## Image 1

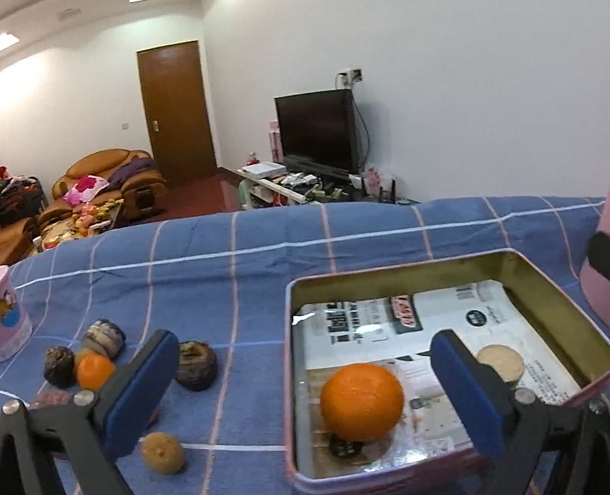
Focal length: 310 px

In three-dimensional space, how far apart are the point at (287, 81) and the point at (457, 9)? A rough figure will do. Around 1.5 meters
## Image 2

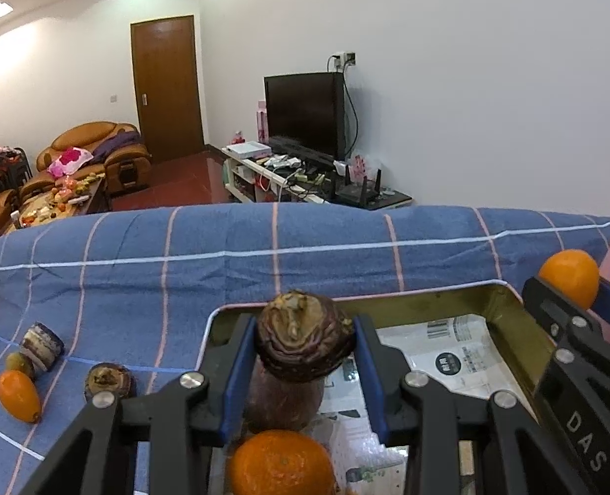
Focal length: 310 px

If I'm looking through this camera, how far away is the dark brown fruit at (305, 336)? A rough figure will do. Around 0.1 meters
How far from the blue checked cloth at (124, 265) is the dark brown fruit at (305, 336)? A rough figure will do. Around 0.2 meters
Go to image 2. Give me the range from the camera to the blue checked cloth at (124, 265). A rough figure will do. Around 0.2 meters
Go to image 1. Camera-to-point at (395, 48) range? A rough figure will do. Around 1.1 meters
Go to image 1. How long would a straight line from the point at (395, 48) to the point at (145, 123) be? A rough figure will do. Around 3.6 meters
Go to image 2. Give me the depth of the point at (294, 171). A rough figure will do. Around 1.6 meters
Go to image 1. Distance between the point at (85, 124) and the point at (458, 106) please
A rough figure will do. Around 4.2 meters
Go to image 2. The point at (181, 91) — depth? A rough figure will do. Around 3.5 meters
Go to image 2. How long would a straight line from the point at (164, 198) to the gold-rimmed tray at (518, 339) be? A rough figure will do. Around 2.9 meters
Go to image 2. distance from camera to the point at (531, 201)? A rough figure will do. Around 0.8 meters
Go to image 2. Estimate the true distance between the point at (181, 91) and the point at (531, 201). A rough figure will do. Around 4.2 meters
